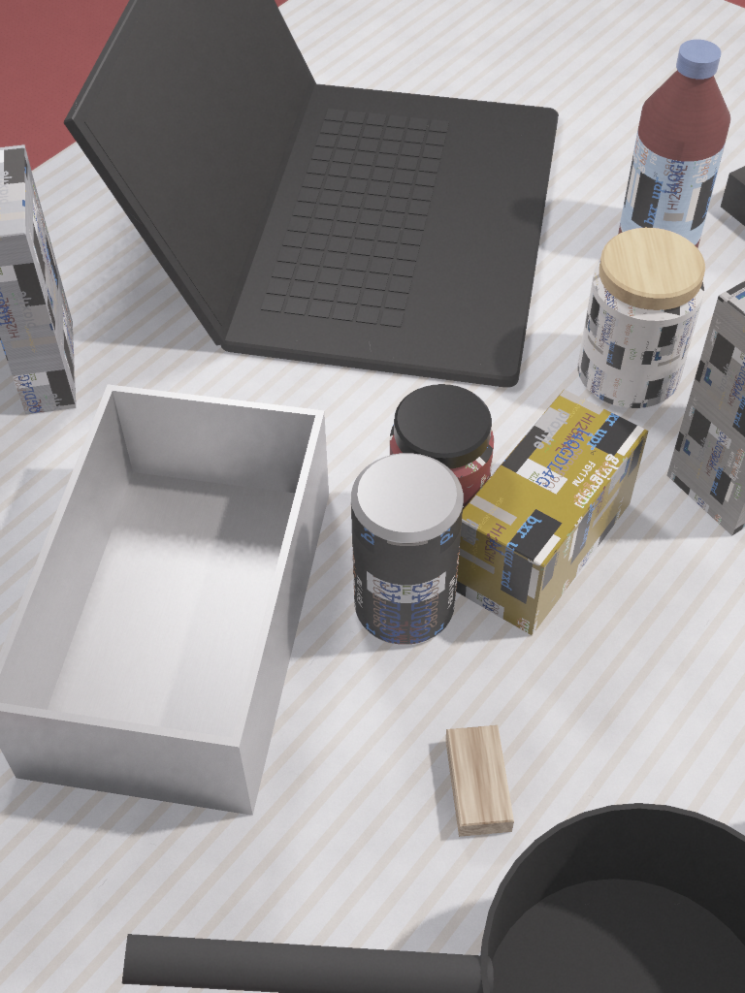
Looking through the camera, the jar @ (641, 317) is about 857 mm away.
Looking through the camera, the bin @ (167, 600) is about 832 mm away.
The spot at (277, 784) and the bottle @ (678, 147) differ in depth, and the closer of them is the spot at (277, 784).
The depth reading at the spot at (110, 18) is 2684 mm.
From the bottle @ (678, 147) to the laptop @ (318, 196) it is 304 mm.
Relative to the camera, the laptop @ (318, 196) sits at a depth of 1068 mm.
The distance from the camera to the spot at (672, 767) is 760 mm.
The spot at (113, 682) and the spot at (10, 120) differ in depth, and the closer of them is the spot at (113, 682).
